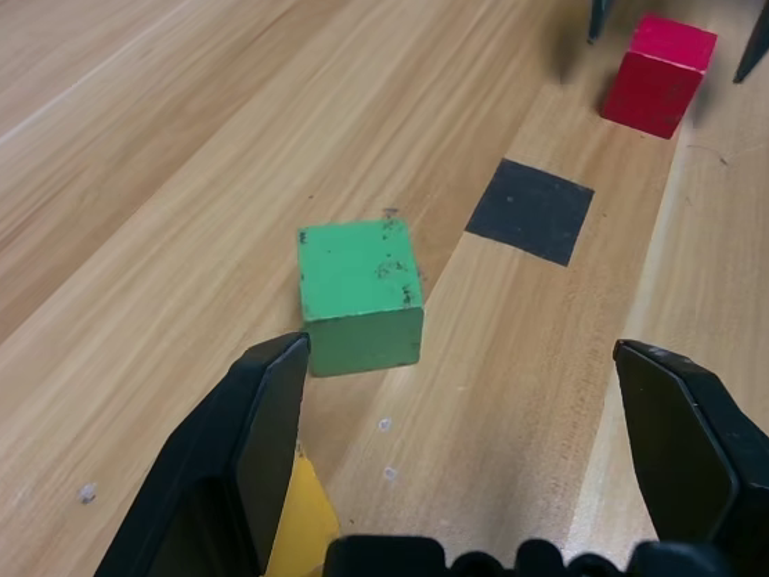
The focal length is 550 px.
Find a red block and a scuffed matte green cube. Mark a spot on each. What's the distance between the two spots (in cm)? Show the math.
Red block: at (665, 64), depth ≈ 26.8 cm
Scuffed matte green cube: at (361, 287), depth ≈ 18.4 cm
Difference across the image ≈ 18.3 cm
Depth difference = 26.8 - 18.4 = 8.4 cm
Total distance = √(difference across the image² + depth difference²) = √(18.3² + 8.4²) = 20.1 cm
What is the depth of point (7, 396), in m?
0.197
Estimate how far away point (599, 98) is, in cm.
31.6
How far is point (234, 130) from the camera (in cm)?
28.1
